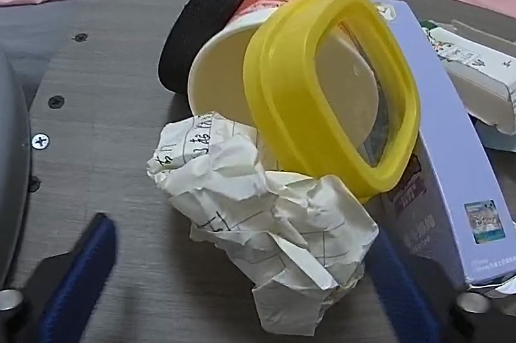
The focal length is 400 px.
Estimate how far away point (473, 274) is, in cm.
10.8
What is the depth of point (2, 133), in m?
0.14
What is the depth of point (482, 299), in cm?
7.0
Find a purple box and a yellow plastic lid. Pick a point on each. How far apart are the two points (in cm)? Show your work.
Purple box: at (446, 209), depth ≈ 12.3 cm
Yellow plastic lid: at (317, 131), depth ≈ 10.6 cm
Gap across the image ≈ 5.8 cm
Depth gap = 12.3 − 10.6 = 1.7 cm
Straight-line distance = √(gap across the image² + depth gap²) = √(5.8² + 1.7²) = 6.0 cm
